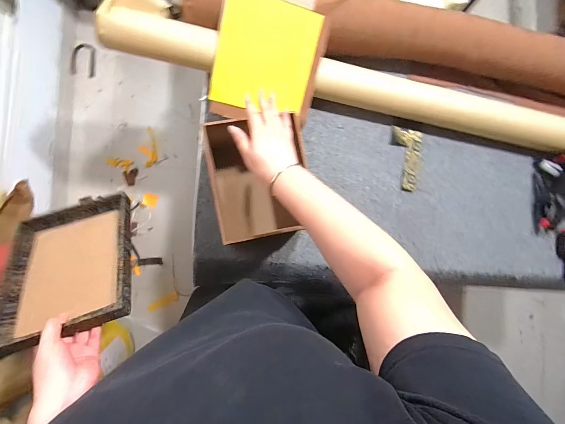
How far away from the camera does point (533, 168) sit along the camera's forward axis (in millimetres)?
900

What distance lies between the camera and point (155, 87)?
1.410 metres

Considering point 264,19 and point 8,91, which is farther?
point 8,91

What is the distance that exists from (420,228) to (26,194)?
1.398m

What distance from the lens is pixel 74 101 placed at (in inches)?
55.20

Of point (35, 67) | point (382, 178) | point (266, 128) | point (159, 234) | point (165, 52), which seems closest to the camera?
point (266, 128)

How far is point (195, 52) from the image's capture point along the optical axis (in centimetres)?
70.1

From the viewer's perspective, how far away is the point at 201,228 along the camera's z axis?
2.544 ft

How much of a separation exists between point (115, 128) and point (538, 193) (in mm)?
1698

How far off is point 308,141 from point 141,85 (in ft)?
3.451

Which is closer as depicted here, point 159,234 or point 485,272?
point 485,272

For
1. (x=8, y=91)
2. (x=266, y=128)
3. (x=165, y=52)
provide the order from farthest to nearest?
1. (x=8, y=91)
2. (x=165, y=52)
3. (x=266, y=128)

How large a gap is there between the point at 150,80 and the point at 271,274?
1.159 m

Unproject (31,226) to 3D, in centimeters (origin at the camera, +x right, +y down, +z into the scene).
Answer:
(-51.9, 3.0, 61.5)

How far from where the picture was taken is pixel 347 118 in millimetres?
832

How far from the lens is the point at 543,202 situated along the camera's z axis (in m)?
0.888

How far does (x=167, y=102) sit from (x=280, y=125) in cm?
110.2

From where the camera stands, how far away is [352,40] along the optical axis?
74.0 cm

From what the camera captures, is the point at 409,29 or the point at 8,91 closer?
the point at 409,29

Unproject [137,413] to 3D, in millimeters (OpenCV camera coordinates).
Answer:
(-109, 151, 222)

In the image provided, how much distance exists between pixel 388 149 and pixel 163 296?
1.220 meters

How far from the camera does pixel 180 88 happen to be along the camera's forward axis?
140.9cm

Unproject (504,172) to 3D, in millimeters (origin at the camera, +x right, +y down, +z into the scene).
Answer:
(649, -114, 867)
